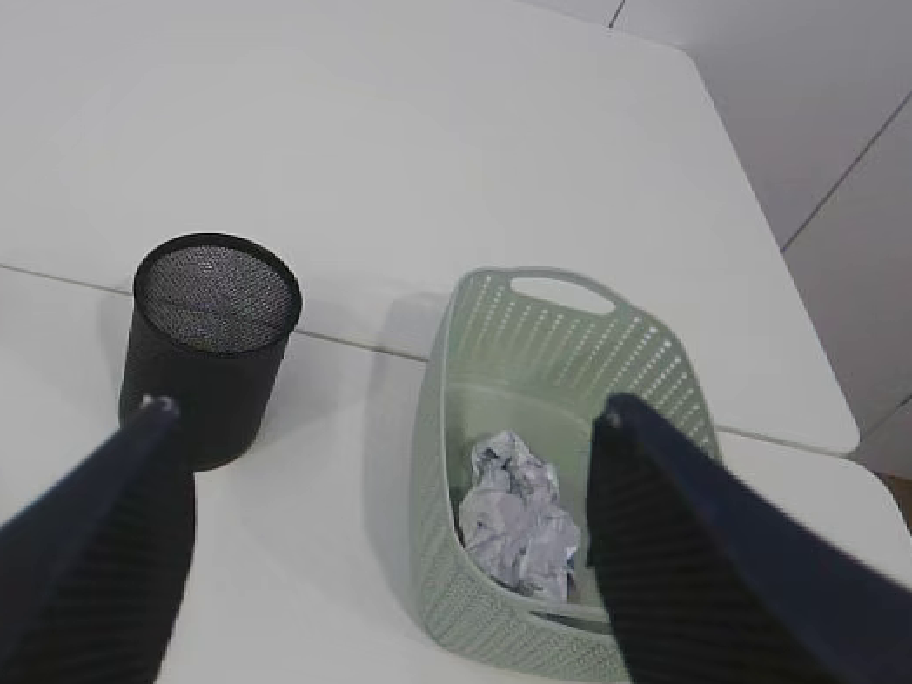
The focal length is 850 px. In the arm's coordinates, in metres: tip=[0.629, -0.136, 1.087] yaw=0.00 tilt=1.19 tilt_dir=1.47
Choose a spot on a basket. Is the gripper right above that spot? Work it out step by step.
Basket: pixel (439, 554)
Spot straight below the gripper: below the image
Error right in the image: about 0.092 m
Error up in the image: about 0.097 m
Image right, in the arm's axes = (cos(yaw), sin(yaw)) = (cos(0.00), sin(0.00)) = (1.000, 0.000)
Image up, in the arm's axes = (-sin(yaw), cos(yaw)) = (0.000, 1.000)
Move = error right * image right + error up * image up = 0.092 * (1.000, 0.000) + 0.097 * (0.000, 1.000) = (0.092, 0.097) m
Target = tip + move = (0.629, -0.136) + (0.092, 0.097) = (0.721, -0.039) m
Length of the move = sqrt(0.092^2 + 0.097^2) = 0.134 m
Lined up (within 0.02 m)? 0.134 >= 0.02, so no
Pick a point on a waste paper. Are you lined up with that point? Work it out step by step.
Waste paper: pixel (521, 514)
Spot straight below the gripper: below the image
Error right in the image: about 0.150 m
Error up in the image: about 0.137 m
Image right, in the arm's axes = (cos(yaw), sin(yaw)) = (cos(0.00), sin(0.00)) = (1.000, 0.000)
Image up, in the arm's axes = (-sin(yaw), cos(yaw)) = (0.000, 1.000)
Move = error right * image right + error up * image up = 0.150 * (1.000, 0.000) + 0.137 * (0.000, 1.000) = (0.150, 0.137) m
Target = tip + move = (0.629, -0.136) + (0.150, 0.137) = (0.779, 0.001) m
Length of the move = sqrt(0.150^2 + 0.137^2) = 0.203 m
Lined up (within 0.02 m)? 0.203 >= 0.02, so no
